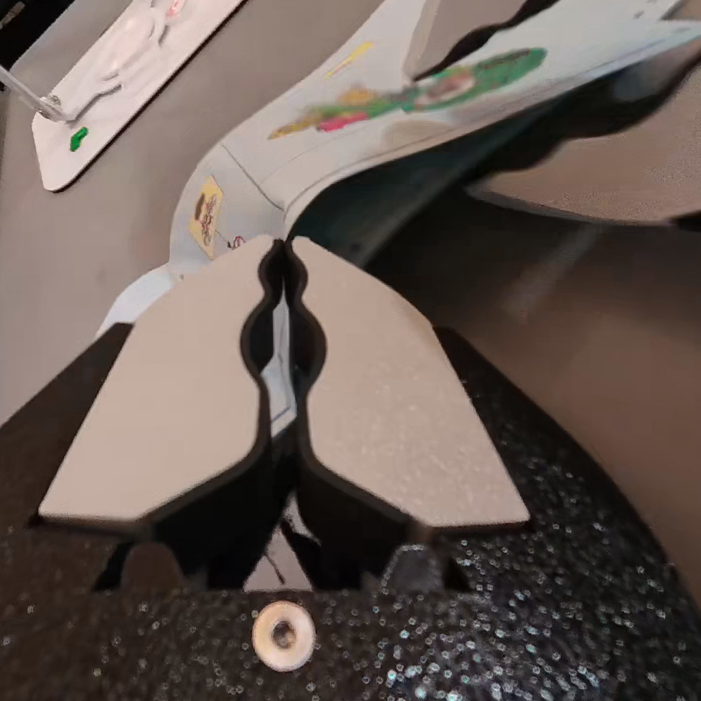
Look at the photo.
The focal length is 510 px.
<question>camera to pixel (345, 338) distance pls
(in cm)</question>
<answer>9.4</answer>
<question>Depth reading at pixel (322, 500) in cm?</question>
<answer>7.5</answer>
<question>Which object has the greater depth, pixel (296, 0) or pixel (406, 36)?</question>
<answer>pixel (296, 0)</answer>
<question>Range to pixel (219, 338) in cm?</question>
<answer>9.0</answer>
